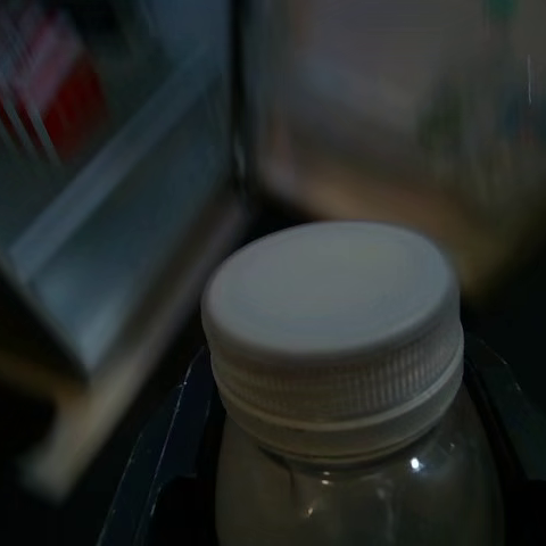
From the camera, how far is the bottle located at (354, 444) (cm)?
I'd say 6.1 centimeters.

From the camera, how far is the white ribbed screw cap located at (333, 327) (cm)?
I'd say 6.0 centimeters.

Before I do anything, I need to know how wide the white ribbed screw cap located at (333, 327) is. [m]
Somewhere near 0.036 meters.

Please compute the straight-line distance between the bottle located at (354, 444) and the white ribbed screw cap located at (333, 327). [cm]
Roughly 1.6 centimeters in a straight line.

